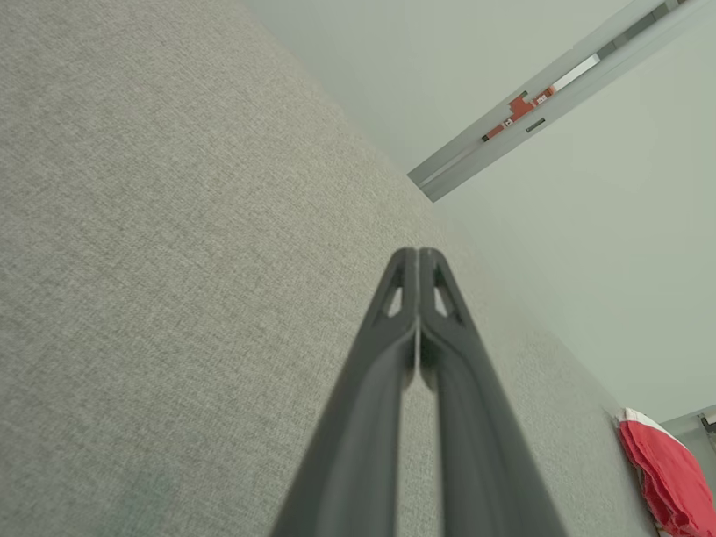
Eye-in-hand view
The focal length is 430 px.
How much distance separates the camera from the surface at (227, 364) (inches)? 8.0 in
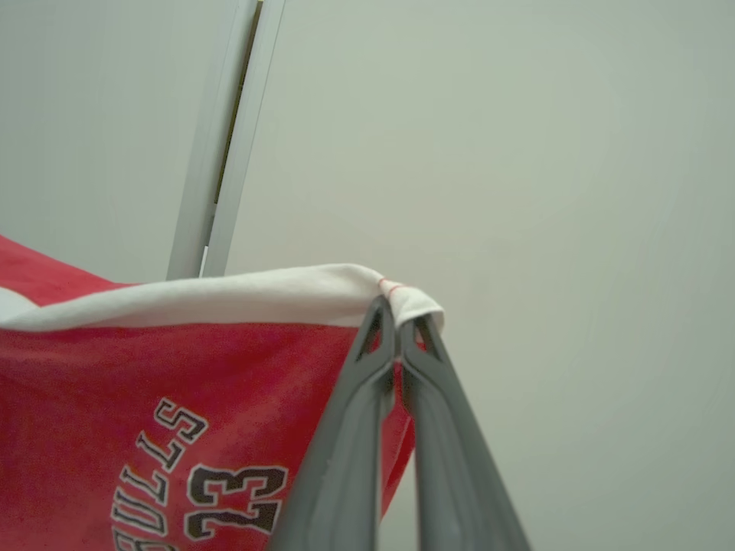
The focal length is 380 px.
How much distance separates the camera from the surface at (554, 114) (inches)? 19.2 in
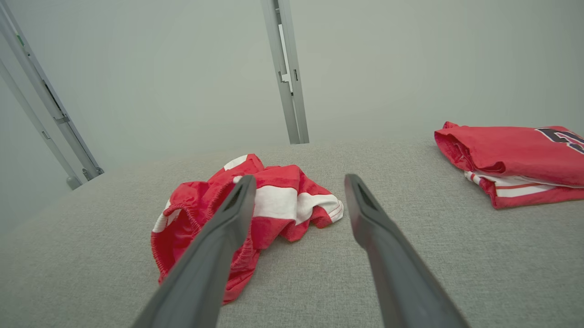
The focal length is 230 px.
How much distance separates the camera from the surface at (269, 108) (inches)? 32.2 in
